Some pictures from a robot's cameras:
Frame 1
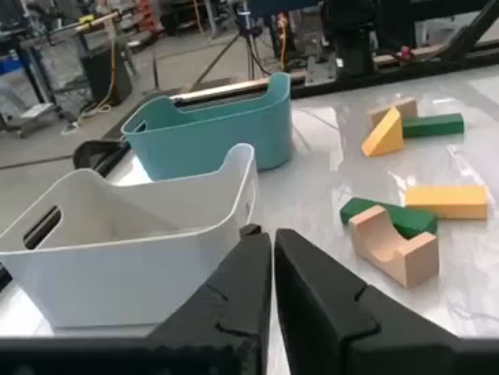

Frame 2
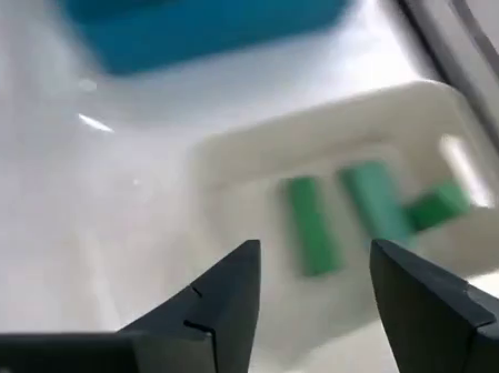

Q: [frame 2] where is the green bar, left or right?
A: Right
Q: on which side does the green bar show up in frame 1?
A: Right
